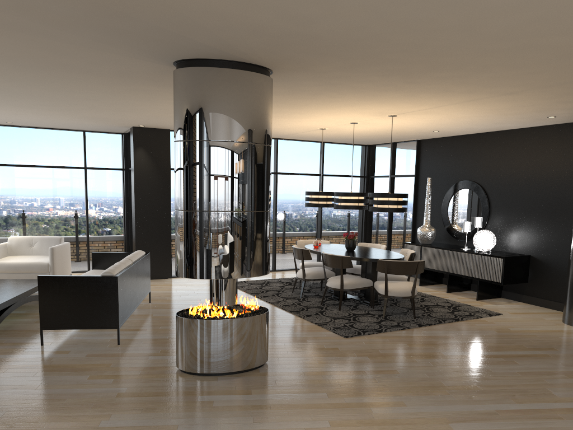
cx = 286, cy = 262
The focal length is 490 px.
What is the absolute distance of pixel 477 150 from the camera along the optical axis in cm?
852

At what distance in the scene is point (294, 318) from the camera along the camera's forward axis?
6.58 m

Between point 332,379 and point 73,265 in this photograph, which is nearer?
point 332,379

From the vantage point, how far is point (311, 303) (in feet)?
24.2

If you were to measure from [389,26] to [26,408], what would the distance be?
3763 millimetres

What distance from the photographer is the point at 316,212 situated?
1071 cm

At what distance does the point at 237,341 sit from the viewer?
4473mm

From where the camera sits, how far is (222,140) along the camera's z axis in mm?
4170

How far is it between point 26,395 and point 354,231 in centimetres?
832

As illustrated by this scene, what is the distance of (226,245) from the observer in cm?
431

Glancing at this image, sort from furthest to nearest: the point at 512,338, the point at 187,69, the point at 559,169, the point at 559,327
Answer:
1. the point at 559,169
2. the point at 559,327
3. the point at 512,338
4. the point at 187,69

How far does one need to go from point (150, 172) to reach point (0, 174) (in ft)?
8.92

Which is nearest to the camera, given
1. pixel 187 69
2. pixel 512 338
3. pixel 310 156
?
pixel 187 69

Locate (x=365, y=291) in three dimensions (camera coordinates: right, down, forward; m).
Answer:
(1.25, 0.46, 7.88)

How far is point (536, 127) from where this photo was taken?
753 centimetres

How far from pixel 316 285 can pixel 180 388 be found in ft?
16.0

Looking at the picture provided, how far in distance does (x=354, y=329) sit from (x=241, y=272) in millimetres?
2177

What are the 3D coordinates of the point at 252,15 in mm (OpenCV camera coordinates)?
(-208, -1519, 3039)

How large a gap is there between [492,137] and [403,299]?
10.3 ft

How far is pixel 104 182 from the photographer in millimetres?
9741

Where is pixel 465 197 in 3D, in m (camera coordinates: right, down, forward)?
(3.18, -1.14, 8.78)

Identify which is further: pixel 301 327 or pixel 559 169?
pixel 559 169

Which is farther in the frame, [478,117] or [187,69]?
[478,117]
